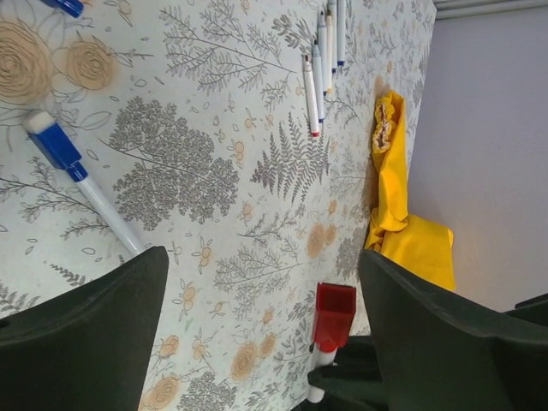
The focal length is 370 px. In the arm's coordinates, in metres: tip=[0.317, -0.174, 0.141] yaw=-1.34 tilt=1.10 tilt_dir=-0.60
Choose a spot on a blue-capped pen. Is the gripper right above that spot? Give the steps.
Blue-capped pen: pixel (77, 175)
Spot straight below the gripper: (88, 212)
Gap right in the picture ≈ -0.010 m
Gap up in the picture ≈ 0.025 m
Picture right, in the arm's axes = (cos(yaw), sin(yaw)) = (cos(-1.34), sin(-1.34)) = (0.229, -0.973)
Picture up, in the arm's axes = (-sin(yaw), cos(yaw)) = (0.973, 0.229)
Move = gap right * picture right + gap up * picture up = -0.010 * (0.229, -0.973) + 0.025 * (0.973, 0.229) = (0.022, 0.015) m
Goal = tip + move = (0.317, -0.174) + (0.022, 0.015) = (0.339, -0.159) m
Length of the move = sqrt(0.022^2 + 0.015^2) = 0.027 m
Lined up (within 0.02 m)? 0.027 >= 0.02, so no
